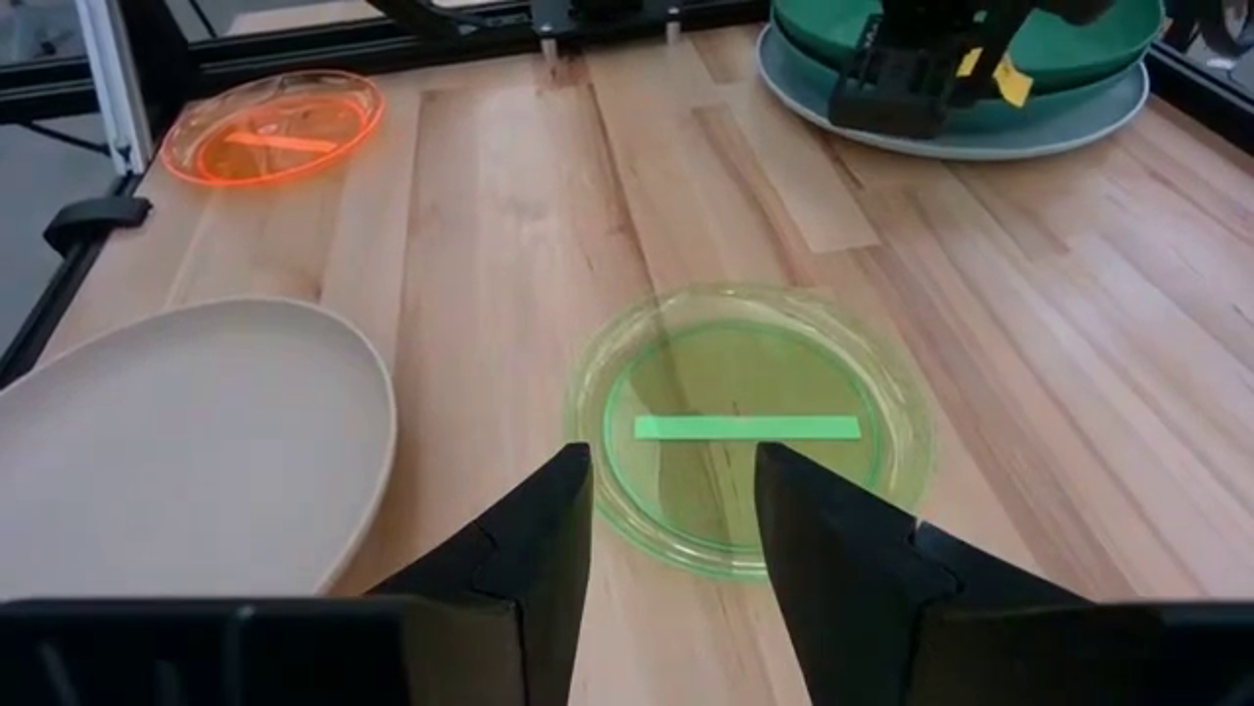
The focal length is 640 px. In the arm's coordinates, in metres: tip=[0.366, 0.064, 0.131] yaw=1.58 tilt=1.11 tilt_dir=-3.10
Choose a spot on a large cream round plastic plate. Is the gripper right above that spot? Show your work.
Large cream round plastic plate: at (198, 438)
Going straight down, the gripper lands at: (684, 698)
Error right in the image ≈ -0.215 m
Error up in the image ≈ 0.109 m
Image right, in the arm's axes = (cos(yaw), sin(yaw)) = (cos(1.58), sin(1.58)) = (-0.009, 1.000)
Image up, in the arm's axes = (-sin(yaw), cos(yaw)) = (-1.000, -0.009)
Move = error right · image right + error up · image up = -0.215 · (-0.009, 1.000) + 0.109 · (-1.000, -0.009) = (-0.107, -0.216) m
New position = tip + move = (0.366, 0.064) + (-0.107, -0.216) = (0.259, -0.152) m
Length of the move = √((-0.107)² + (-0.216)²) = 0.241 m
Lined up (within 0.02 m)? 0.241 ≥ 0.02, so no
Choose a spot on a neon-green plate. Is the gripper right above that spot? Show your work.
Neon-green plate: at (737, 363)
Going straight down, the gripper lands at: (684, 698)
Error right in the image ≈ 0.034 m
Error up in the image ≈ 0.143 m
Image right, in the arm's axes = (cos(yaw), sin(yaw)) = (cos(1.58), sin(1.58)) = (-0.009, 1.000)
Image up, in the arm's axes = (-sin(yaw), cos(yaw)) = (-1.000, -0.009)
Move = error right · image right + error up · image up = 0.034 · (-0.009, 1.000) + 0.143 · (-1.000, -0.009) = (-0.143, 0.033) m
New position = tip + move = (0.366, 0.064) + (-0.143, 0.033) = (0.223, 0.097) m
Length of the move = √((-0.143)² + 0.033²) = 0.147 m
Lined up (within 0.02 m)? 0.147 ≥ 0.02, so no
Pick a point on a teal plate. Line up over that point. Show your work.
Teal plate: at (1051, 128)
Going straight down, the gripper lands at: (684, 698)
Error right in the image ≈ 0.244 m
Error up in the image ≈ 0.306 m
Image right, in the arm's axes = (cos(yaw), sin(yaw)) = (cos(1.58), sin(1.58)) = (-0.009, 1.000)
Image up, in the arm's axes = (-sin(yaw), cos(yaw)) = (-1.000, -0.009)
Move = error right · image right + error up · image up = 0.244 · (-0.009, 1.000) + 0.306 · (-1.000, -0.009) = (-0.308, 0.241) m
New position = tip + move = (0.366, 0.064) + (-0.308, 0.241) = (0.058, 0.305) m
Length of the move = √((-0.308)² + 0.241²) = 0.391 m
Already lined up (within 0.02 m)? 0.391 ≥ 0.02, so no
